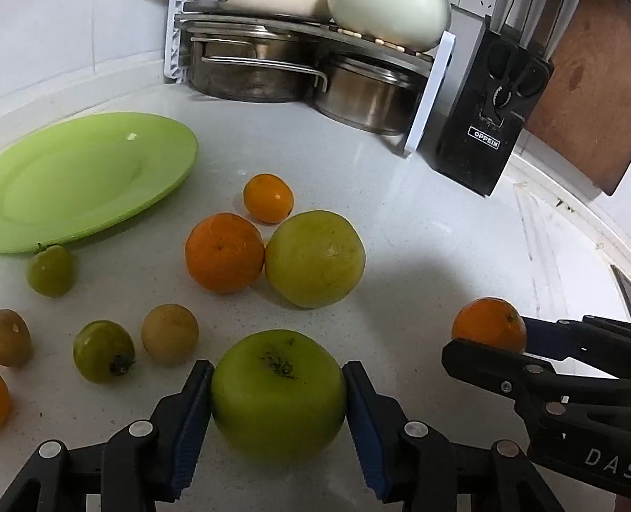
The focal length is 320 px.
Give me the depth of the empty green plate at (72, 183).
Answer: 20.3cm.
Where along the depth axis is the green apple at (277, 397), counting from the camera?
Answer: 8.8cm.
the surface at (149, 139) vs the black knife block at (486, 131), which is further away
Answer: The black knife block at (486, 131).
how far between the surface at (429, 192) and the green apple at (277, 397)
Answer: 29.9cm.
How far apart, point to point, are the black knife block at (486, 131) and the empty green plate at (72, 183)?
Answer: 43.3cm.
Looking at this photo, what's the depth of the large yellow-green fruit at (314, 259)?
Answer: 14.8cm.
